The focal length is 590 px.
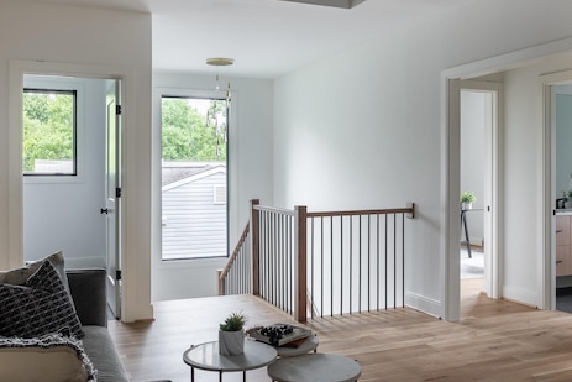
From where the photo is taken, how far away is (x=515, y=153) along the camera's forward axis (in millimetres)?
5677

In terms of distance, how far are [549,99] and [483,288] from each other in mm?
2035

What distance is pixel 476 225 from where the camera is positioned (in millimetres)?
9904

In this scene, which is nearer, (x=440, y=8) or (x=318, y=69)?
(x=440, y=8)

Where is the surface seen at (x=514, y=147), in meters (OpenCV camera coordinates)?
(2.23, -0.42, 5.69)

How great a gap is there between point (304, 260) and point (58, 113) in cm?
423

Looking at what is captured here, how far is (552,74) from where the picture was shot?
17.3 feet

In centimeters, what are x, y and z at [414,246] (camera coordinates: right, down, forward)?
(117, 50, 536)

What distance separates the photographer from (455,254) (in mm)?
4931

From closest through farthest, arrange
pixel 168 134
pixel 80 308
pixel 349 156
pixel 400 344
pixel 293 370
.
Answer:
1. pixel 293 370
2. pixel 80 308
3. pixel 400 344
4. pixel 349 156
5. pixel 168 134

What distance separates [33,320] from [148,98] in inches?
100

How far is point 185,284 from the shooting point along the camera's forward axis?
7.97 metres

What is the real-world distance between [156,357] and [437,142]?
2805 millimetres

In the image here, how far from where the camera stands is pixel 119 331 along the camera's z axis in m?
4.62

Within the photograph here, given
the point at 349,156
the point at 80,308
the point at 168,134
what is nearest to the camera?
the point at 80,308

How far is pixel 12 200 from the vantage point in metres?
4.59

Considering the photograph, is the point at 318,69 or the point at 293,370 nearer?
the point at 293,370

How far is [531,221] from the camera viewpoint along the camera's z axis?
5516mm

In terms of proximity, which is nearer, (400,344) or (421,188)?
(400,344)

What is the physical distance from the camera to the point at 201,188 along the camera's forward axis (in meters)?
8.12

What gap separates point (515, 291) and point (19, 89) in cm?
475

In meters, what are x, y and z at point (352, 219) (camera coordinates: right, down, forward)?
(0.72, 0.30, 6.34)

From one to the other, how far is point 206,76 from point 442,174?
13.5 feet
